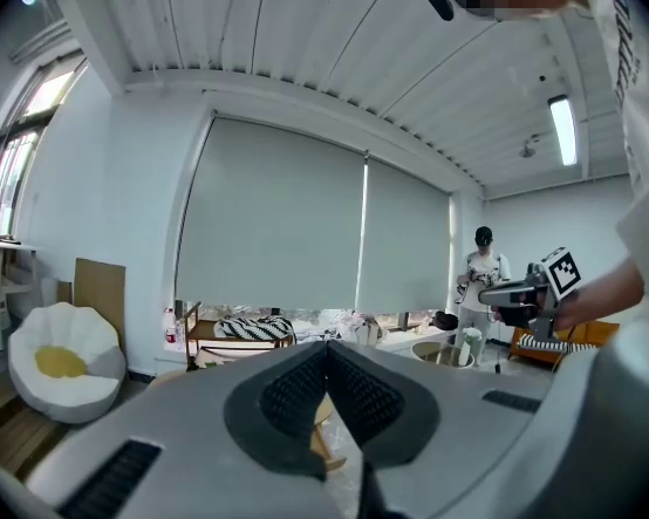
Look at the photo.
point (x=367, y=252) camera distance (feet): 6.3
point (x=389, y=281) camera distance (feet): 6.6
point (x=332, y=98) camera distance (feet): 4.7
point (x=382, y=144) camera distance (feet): 5.9
